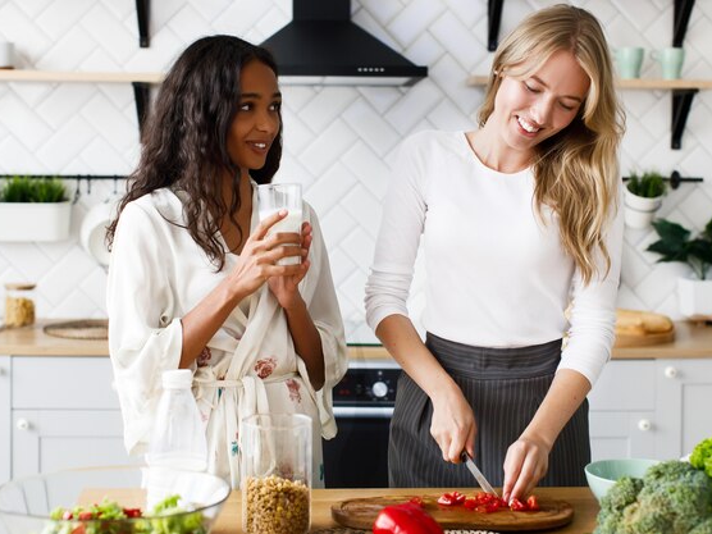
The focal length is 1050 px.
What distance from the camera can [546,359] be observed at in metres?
2.05

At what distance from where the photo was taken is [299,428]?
4.73 ft

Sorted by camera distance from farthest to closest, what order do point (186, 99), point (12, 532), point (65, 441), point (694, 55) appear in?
1. point (694, 55)
2. point (65, 441)
3. point (186, 99)
4. point (12, 532)

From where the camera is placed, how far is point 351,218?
3.66 m

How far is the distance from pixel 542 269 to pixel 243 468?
80 centimetres

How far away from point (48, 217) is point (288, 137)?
85cm

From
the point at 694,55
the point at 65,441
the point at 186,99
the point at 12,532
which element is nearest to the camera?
the point at 12,532

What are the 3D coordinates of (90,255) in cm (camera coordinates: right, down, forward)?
(-92, -4, 362)

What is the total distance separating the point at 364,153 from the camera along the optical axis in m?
3.65

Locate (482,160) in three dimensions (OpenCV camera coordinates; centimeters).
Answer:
(25, -21, 210)

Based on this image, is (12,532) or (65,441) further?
(65,441)

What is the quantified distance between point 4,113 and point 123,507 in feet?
8.40

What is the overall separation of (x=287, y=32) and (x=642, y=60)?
120 cm

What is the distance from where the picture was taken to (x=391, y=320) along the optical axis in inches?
79.8

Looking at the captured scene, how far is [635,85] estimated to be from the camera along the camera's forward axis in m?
3.46

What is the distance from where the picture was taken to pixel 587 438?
2.10 metres

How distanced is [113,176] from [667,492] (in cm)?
270

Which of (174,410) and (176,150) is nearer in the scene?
(174,410)

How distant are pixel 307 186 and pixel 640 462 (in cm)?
217

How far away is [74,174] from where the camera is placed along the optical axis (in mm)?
3625

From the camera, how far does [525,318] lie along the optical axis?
79.4 inches

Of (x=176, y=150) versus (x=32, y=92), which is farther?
(x=32, y=92)

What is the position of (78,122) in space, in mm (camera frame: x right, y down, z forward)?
(-954, -498, 3619)
